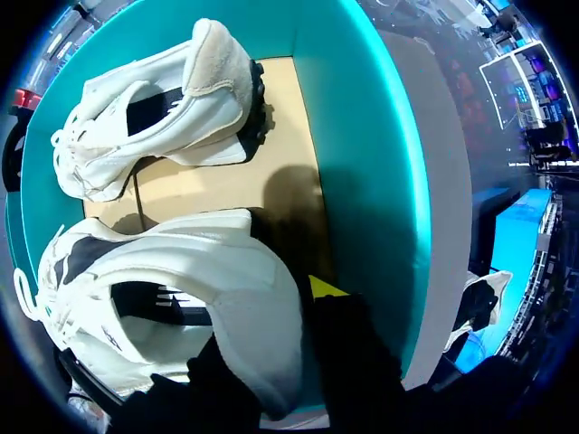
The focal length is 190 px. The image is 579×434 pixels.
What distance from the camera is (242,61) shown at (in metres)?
0.083

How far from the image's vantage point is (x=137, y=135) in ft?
0.269

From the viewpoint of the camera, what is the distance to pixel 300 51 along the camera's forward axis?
5.47 inches

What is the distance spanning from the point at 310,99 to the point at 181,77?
120mm

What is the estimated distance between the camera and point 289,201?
190mm

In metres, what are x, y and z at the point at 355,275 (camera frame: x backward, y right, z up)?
(-0.138, 0.049, -0.053)

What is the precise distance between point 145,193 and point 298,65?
0.729 feet

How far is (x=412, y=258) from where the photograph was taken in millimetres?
66

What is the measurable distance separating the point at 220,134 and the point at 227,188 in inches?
2.69

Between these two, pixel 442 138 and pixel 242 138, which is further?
pixel 442 138

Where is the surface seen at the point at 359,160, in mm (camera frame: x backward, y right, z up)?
(-98, 36, 26)

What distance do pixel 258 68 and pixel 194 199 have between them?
14.0cm

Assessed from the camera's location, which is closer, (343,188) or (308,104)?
(343,188)

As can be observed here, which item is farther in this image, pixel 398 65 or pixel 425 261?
pixel 398 65

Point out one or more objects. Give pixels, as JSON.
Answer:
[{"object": "shoe", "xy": [204, 263]}]

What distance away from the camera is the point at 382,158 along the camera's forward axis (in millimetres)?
75

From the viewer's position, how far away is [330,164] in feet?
0.494

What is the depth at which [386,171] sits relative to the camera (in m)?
0.074
